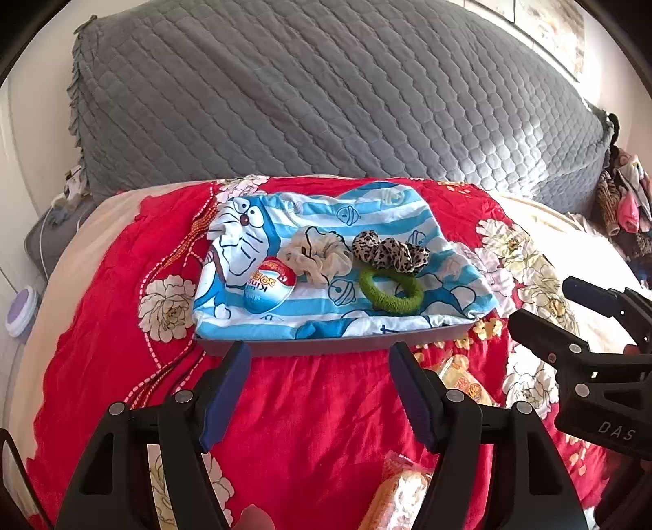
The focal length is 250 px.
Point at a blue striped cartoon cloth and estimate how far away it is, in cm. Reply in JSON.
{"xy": [250, 228], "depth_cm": 34.8}
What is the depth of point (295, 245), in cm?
28.7
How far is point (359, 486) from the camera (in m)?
0.161
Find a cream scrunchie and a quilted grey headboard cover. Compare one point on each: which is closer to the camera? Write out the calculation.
Cream scrunchie: at (322, 252), depth ≈ 29.3 cm
Quilted grey headboard cover: at (182, 91), depth ≈ 37.9 cm
Compare the depths: 29.3 < 37.9
Answer: cream scrunchie
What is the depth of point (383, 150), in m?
0.538
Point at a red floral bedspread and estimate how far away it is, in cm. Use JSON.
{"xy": [316, 425], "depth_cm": 20.3}
